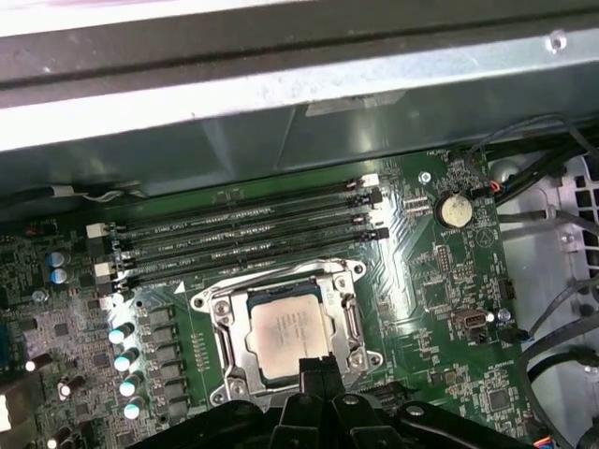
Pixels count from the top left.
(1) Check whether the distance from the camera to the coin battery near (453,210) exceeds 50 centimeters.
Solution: No
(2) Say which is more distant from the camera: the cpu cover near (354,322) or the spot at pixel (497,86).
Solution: The cpu cover near (354,322)
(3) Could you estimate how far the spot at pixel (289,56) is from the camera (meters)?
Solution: 0.067 meters
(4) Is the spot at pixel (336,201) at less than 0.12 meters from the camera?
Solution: No
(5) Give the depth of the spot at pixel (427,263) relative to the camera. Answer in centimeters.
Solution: 22.8 centimeters
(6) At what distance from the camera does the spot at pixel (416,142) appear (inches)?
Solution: 8.0 inches
